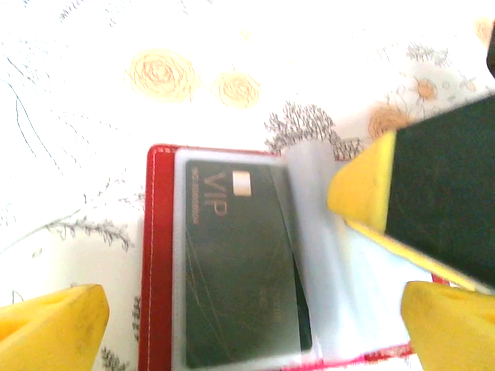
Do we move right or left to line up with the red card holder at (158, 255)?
left
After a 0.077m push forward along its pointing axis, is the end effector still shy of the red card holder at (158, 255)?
no
